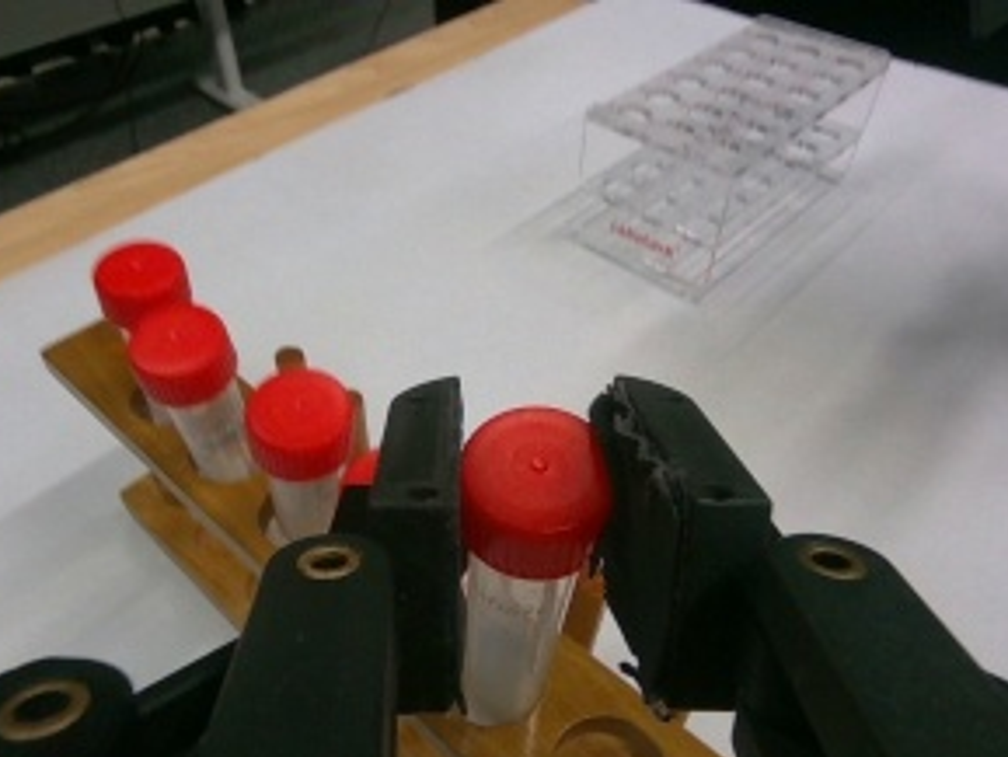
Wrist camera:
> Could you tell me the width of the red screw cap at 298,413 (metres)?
0.019 metres
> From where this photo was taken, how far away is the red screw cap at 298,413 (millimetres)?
144 millimetres
